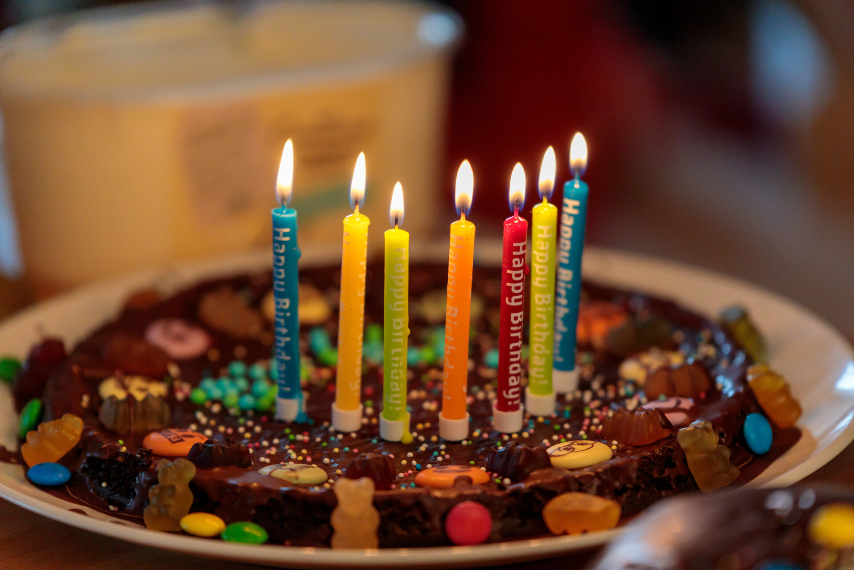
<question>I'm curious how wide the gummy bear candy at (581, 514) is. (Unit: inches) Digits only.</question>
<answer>0.4</answer>
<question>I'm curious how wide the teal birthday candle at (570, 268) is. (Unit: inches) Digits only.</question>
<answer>0.3</answer>
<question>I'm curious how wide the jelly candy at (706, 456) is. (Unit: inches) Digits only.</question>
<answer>0.4</answer>
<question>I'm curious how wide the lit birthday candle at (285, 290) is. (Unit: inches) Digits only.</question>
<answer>0.3</answer>
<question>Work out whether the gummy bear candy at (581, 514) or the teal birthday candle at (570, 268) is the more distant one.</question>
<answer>teal birthday candle</answer>
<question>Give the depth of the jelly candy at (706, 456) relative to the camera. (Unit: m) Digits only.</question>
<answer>0.367</answer>
